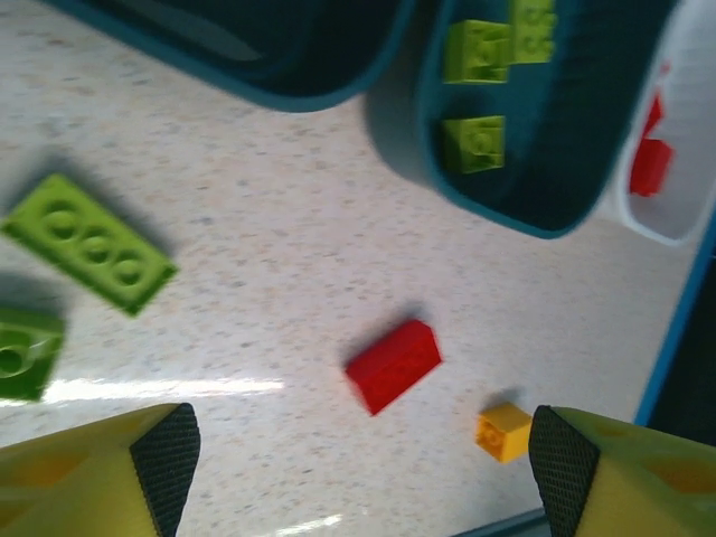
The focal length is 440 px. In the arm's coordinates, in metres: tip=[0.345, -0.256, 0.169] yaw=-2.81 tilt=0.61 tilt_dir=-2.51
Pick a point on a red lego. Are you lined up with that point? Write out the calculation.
Red lego: at (406, 355)
Spot straight below the gripper: (193, 259)
Gap right in the image ≈ 0.120 m
Gap up in the image ≈ -0.078 m
Image right, in the arm's axes = (cos(yaw), sin(yaw)) = (cos(-2.81), sin(-2.81)) = (-0.946, -0.326)
Image up, in the arm's axes = (-sin(yaw), cos(yaw)) = (0.326, -0.946)
Move = gap right × image right + gap up × image up = 0.120 × (-0.946, -0.326) + (-0.078) × (0.326, -0.946) = (-0.139, 0.035) m
Target = tip + move = (0.345, -0.256) + (-0.139, 0.035) = (0.206, -0.221) m
Distance to move = √((-0.139)² + 0.035²) = 0.143 m
Lined up (within 0.02 m)? 0.143 ≥ 0.02, so no
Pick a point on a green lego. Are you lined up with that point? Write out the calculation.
Green lego: at (58, 223)
Spot straight below the gripper: (193, 259)
Gap right in the image ≈ -0.053 m
Gap up in the image ≈ 0.027 m
Image right, in the arm's axes = (cos(yaw), sin(yaw)) = (cos(-2.81), sin(-2.81)) = (-0.946, -0.326)
Image up, in the arm's axes = (-sin(yaw), cos(yaw)) = (0.326, -0.946)
Move = gap right × image right + gap up × image up = -0.053 × (-0.946, -0.326) + 0.027 × (0.326, -0.946) = (0.059, -0.008) m
Target = tip + move = (0.345, -0.256) + (0.059, -0.008) = (0.404, -0.264) m
Distance to move = √(0.059² + (-0.008)²) = 0.060 m
Lined up (within 0.02 m)? 0.060 ≥ 0.02, so no
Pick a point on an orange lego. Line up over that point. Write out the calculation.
Orange lego: at (503, 425)
Spot straight below the gripper: (193, 259)
Gap right in the image ≈ 0.226 m
Gap up in the image ≈ -0.175 m
Image right, in the arm's axes = (cos(yaw), sin(yaw)) = (cos(-2.81), sin(-2.81)) = (-0.946, -0.326)
Image up, in the arm's axes = (-sin(yaw), cos(yaw)) = (0.326, -0.946)
Move = gap right × image right + gap up × image up = 0.226 × (-0.946, -0.326) + (-0.175) × (0.326, -0.946) = (-0.271, 0.092) m
Target = tip + move = (0.345, -0.256) + (-0.271, 0.092) = (0.074, -0.164) m
Distance to move = √((-0.271)² + 0.092²) = 0.286 m
Lined up before the move (within 0.02 m)? 0.286 ≥ 0.02, so no
